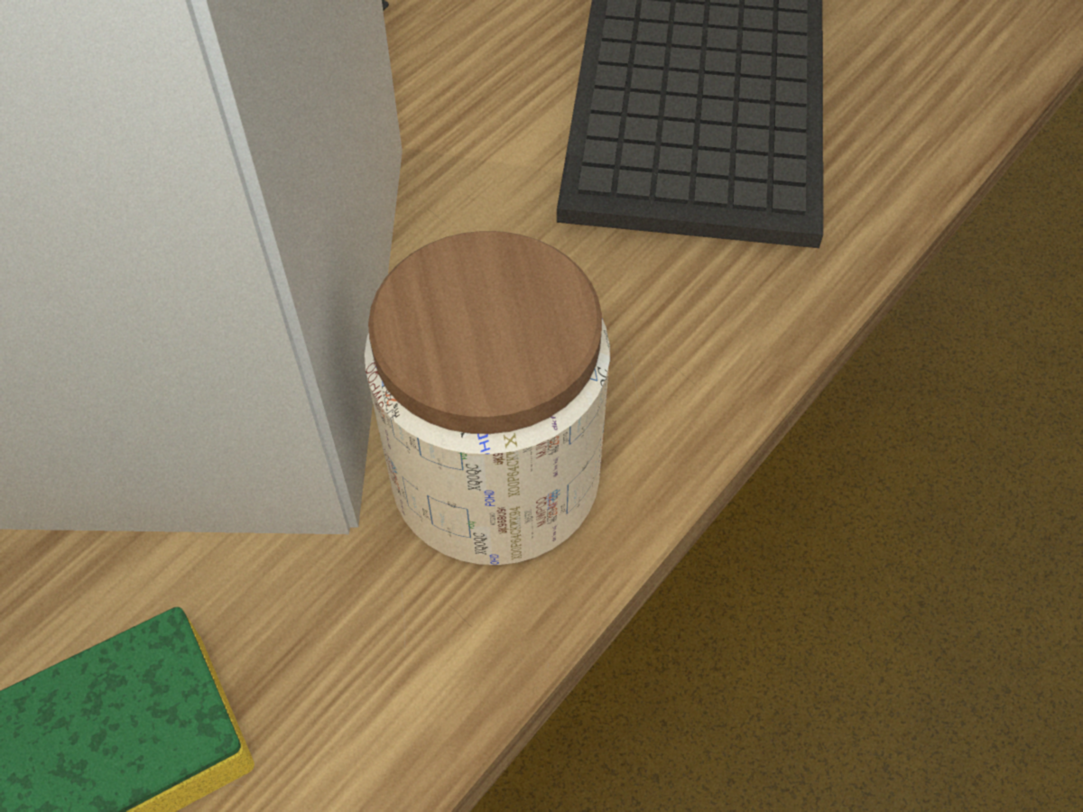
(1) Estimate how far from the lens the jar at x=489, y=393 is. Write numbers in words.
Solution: thirty-eight centimetres
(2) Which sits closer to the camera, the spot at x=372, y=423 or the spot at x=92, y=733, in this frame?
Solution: the spot at x=92, y=733
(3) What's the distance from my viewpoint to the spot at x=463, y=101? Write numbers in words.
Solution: sixty-two centimetres
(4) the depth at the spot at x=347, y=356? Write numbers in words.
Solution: forty-five centimetres
